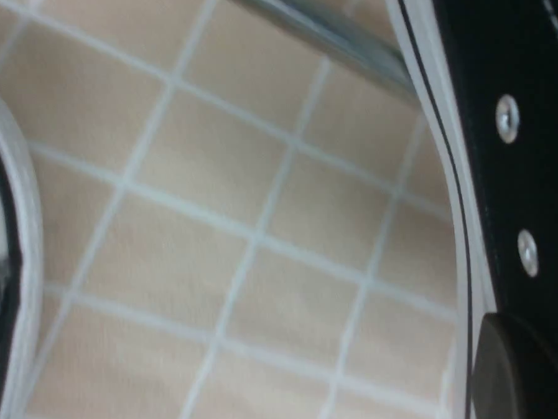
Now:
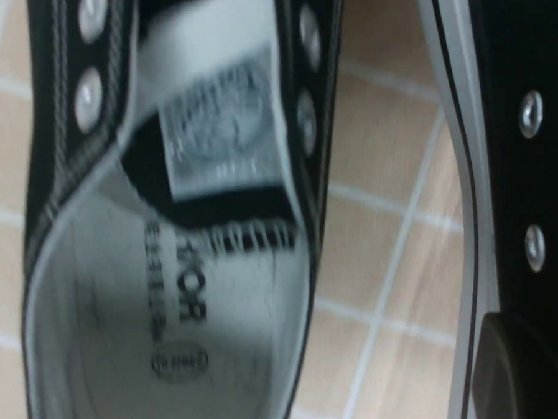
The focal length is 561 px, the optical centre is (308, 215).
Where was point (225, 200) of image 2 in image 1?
out of view
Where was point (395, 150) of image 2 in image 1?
out of view
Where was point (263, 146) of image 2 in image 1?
out of view
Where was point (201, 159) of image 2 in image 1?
out of view
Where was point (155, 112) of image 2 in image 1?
out of view
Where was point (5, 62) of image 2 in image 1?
out of view
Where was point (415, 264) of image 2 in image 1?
out of view
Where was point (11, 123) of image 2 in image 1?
out of view
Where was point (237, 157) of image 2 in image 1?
out of view
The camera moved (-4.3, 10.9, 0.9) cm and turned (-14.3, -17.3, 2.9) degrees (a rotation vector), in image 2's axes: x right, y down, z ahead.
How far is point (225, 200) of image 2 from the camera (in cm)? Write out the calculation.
Same point in image 1: out of view, so can't triangulate
Depth by eye ≈ 10.7 cm
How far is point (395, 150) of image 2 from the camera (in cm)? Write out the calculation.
Same point in image 1: out of view, so can't triangulate
Depth by eye ≈ 19.6 cm
